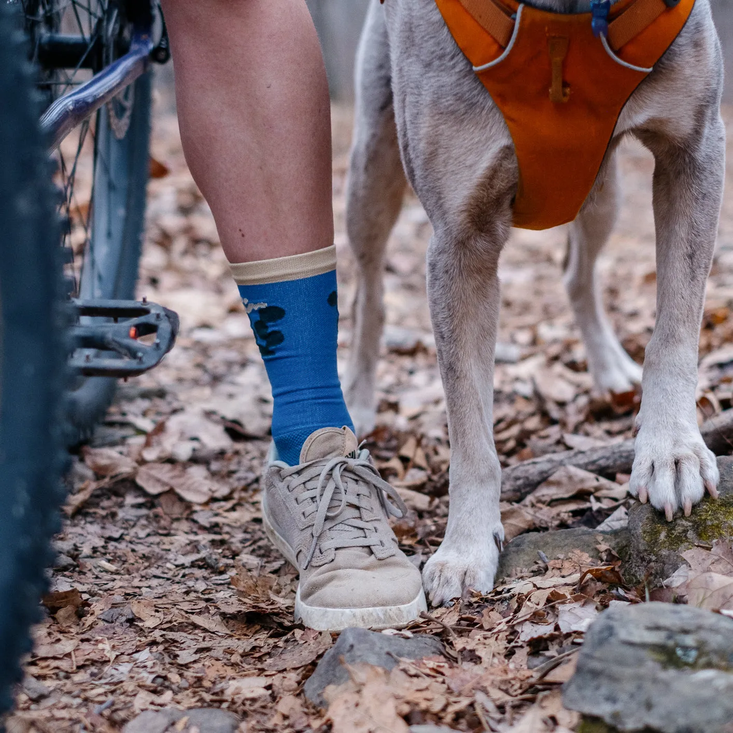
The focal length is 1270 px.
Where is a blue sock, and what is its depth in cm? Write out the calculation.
Location: (296, 342)
Opposite edges: (286, 257), (299, 461)
Apparent size = √((299 − 286)² + (461 − 257)²) = 204 px
True size ≈ 18.3 cm
Distance = focal length × true size ÷ apparent size = 1270 × 18.3 ÷ 204 = 113.9 cm
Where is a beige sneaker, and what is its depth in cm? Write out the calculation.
Location: (340, 536)
Opposite edges: (304, 445), (378, 628)
Apparent size = √((378 − 304)² + (628 − 445)²) = 197 px
True size ≈ 16.9 cm
Distance = focal length × true size ÷ apparent size = 1270 × 16.9 ÷ 197 = 108.9 cm
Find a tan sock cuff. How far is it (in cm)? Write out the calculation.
Location: (285, 267)
Opposite edges: (232, 276), (335, 258)
Apparent size = √((335 − 232)² + (276 − 258)²) = 105 px
True size ≈ 9.2 cm
Distance = focal length × true size ÷ apparent size = 1270 × 9.2 ÷ 105 = 111.3 cm
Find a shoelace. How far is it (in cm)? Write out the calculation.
Location: (347, 498)
Opposite edges: (281, 469), (398, 517)
Apparent size = √((398 − 281)² + (517 − 469)²) = 126 px
True size ≈ 11.1 cm
Distance = focal length × true size ÷ apparent size = 1270 × 11.1 ÷ 126 = 111.9 cm
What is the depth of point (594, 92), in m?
1.02
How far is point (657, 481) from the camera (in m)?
1.05
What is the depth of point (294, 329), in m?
1.13
